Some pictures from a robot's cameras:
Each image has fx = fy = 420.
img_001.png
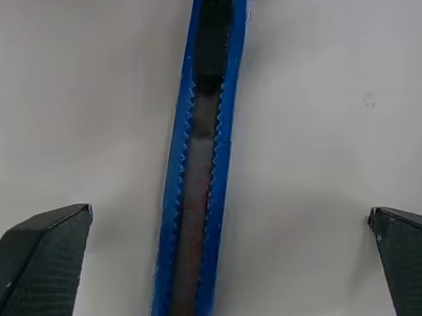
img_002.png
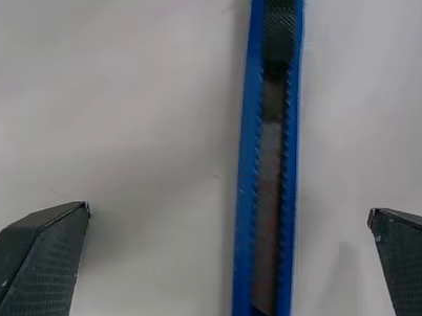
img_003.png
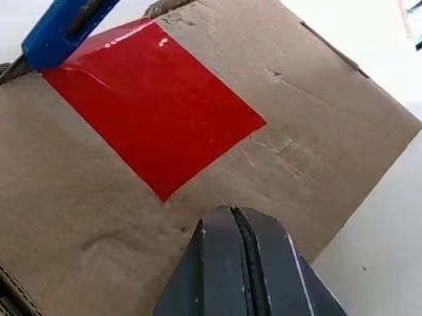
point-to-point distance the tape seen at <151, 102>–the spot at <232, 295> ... 7.2 cm.
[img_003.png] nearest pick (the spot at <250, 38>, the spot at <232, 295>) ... The spot at <232, 295>.
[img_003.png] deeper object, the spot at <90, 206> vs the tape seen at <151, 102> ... The tape seen at <151, 102>.
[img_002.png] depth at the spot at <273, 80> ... 10.6 cm.
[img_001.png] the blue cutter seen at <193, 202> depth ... 10.2 cm.
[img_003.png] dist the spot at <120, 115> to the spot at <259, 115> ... 4.2 cm.
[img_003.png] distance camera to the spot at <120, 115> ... 11.5 cm.
